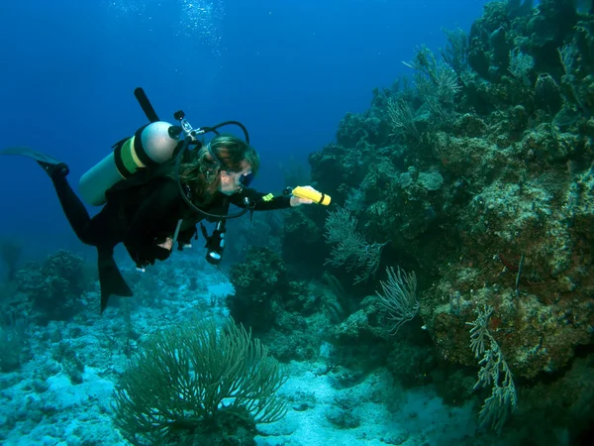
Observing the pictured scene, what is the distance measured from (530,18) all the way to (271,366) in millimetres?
11205

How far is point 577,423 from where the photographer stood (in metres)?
2.20

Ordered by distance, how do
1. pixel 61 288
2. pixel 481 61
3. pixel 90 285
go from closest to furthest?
pixel 481 61 < pixel 61 288 < pixel 90 285

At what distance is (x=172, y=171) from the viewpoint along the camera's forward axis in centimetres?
338

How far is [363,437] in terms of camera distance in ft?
15.1

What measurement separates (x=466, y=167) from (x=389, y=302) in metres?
2.44

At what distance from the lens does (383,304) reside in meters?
5.24

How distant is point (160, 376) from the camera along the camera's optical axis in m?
4.14

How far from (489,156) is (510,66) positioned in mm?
4011

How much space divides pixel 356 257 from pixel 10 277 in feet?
50.3

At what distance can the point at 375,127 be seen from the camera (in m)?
12.2

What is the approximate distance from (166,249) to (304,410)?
3854mm

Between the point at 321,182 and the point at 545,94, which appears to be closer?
the point at 545,94

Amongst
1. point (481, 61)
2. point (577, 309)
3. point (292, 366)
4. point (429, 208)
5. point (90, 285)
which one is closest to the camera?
point (577, 309)

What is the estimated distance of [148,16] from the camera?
73.7m

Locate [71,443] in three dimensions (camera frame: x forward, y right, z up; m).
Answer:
(5.52, -3.84, -3.76)

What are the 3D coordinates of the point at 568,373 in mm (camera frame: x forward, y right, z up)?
(3271, 2746, -1516)

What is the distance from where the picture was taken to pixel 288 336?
23.7 ft

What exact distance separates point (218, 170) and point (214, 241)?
841 mm

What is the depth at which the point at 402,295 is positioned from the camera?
4.89 metres

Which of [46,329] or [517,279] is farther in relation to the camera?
[46,329]

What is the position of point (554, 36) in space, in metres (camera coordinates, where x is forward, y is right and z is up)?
(7.38, 5.88, 4.25)

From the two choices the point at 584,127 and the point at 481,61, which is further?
the point at 481,61
